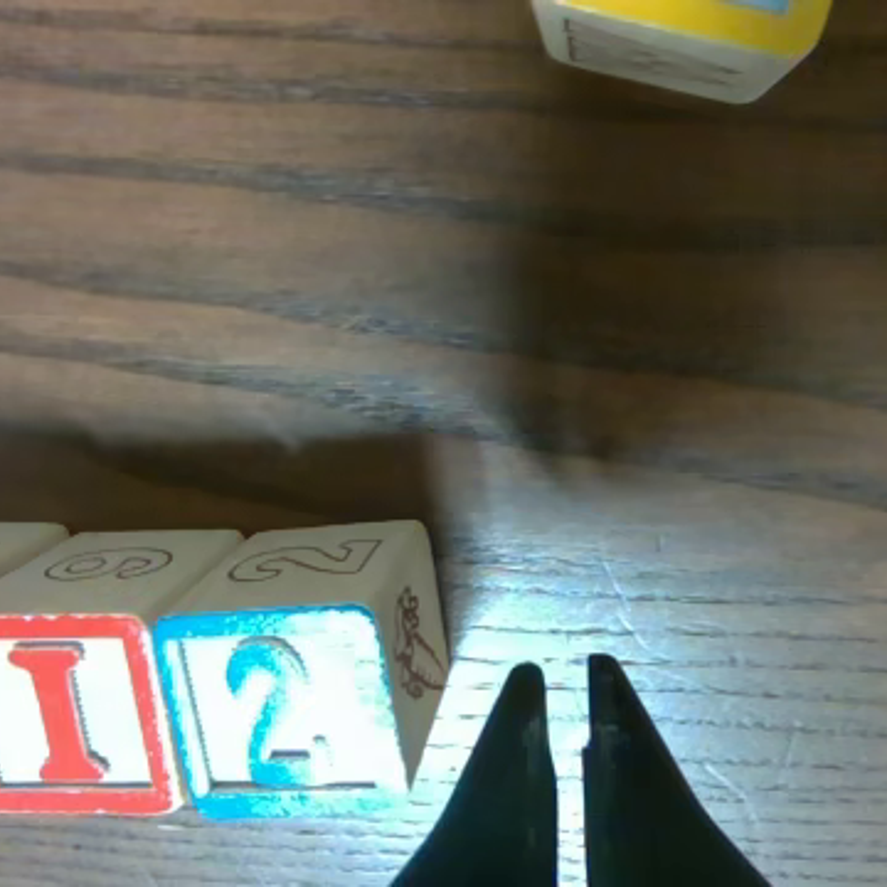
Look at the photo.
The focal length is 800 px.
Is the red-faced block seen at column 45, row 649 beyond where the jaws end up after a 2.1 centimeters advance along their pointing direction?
no
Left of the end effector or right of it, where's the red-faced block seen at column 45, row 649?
Pretty sure it's left.
